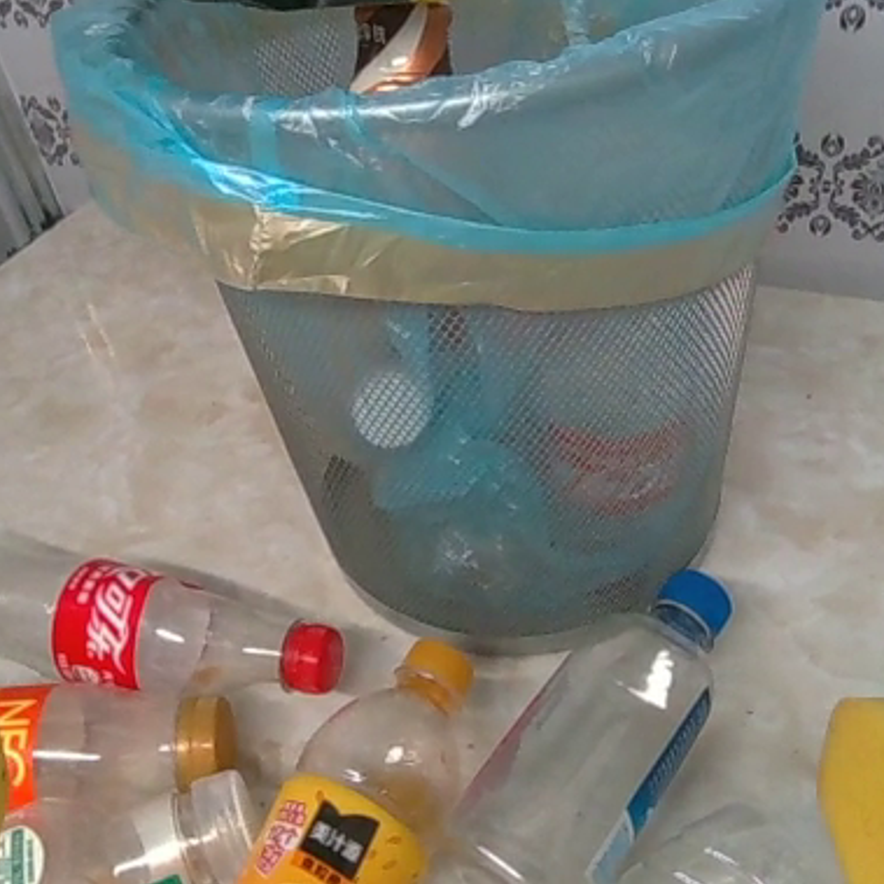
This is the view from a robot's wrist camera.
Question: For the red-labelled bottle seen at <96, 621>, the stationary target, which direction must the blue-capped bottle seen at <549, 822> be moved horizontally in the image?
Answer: Left

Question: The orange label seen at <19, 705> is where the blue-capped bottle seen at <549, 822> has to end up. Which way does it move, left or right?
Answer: Left

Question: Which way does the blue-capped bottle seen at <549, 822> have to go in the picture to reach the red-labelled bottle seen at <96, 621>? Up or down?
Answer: Up

